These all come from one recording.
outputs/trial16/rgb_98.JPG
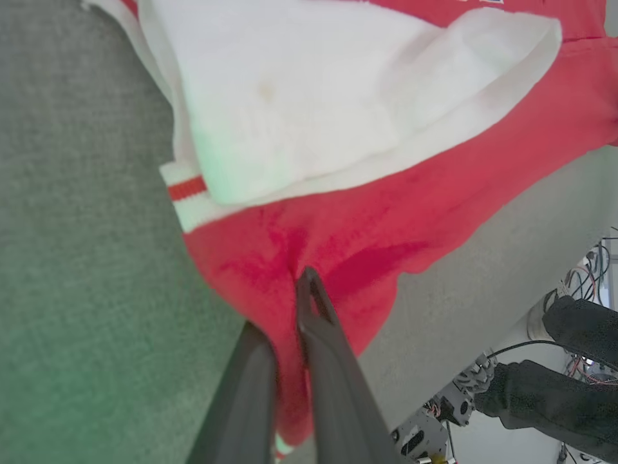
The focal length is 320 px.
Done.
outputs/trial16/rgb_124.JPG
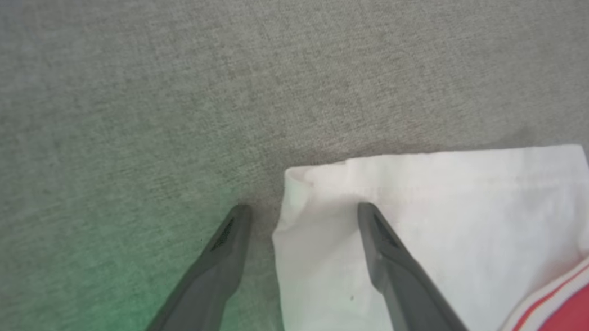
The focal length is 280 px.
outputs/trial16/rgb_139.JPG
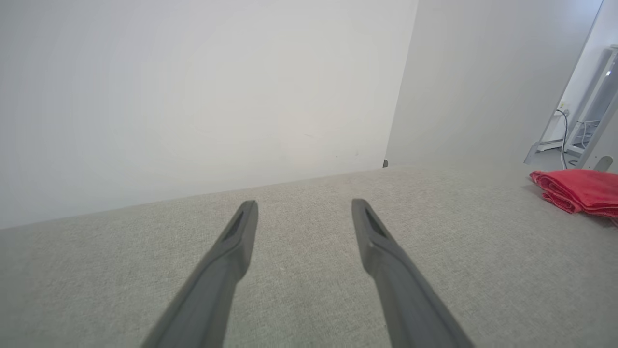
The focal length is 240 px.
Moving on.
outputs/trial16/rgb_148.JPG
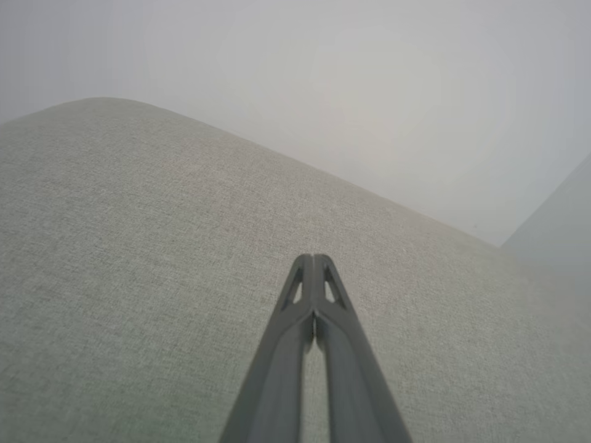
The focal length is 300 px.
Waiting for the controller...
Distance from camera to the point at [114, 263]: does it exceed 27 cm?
no
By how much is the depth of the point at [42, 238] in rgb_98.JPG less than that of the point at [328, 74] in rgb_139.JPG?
44.9 cm
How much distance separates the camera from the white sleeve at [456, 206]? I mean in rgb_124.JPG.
11.4 cm
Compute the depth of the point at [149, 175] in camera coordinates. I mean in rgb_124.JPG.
9.4 cm
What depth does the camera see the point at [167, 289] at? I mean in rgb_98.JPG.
10.3 cm
